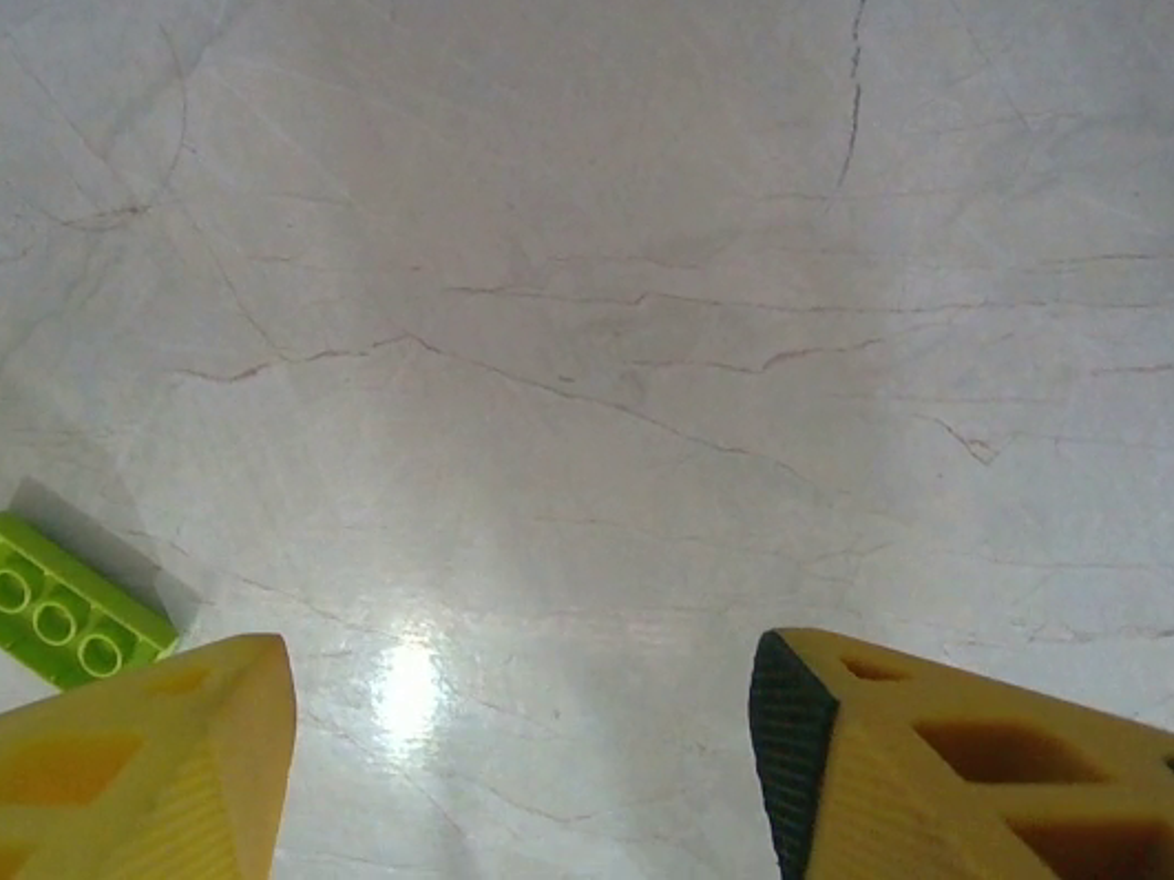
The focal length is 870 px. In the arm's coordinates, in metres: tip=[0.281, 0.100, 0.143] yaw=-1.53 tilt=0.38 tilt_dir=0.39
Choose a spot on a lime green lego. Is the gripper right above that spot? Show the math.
Lime green lego: pixel (16, 591)
Where the gripper would land: (588, 435)
Offset right in the image ≈ -0.165 m
Offset up in the image ≈ -0.048 m
Image right, in the arm's axes = (cos(yaw), sin(yaw)) = (cos(-1.53), sin(-1.53)) = (0.041, -0.999)
Image up, in the arm's axes = (-sin(yaw), cos(yaw)) = (0.999, 0.041)
Move = offset right × image right + offset up × image up = -0.165 × (0.041, -0.999) + (-0.048) × (0.999, 0.041) = (-0.055, 0.163) m
Goal = tip + move = (0.281, 0.100) + (-0.055, 0.163) = (0.226, 0.263) m
Distance to move = √((-0.055)² + 0.163²) = 0.172 m
Lined up (within 0.02 m)? 0.172 ≥ 0.02, so no
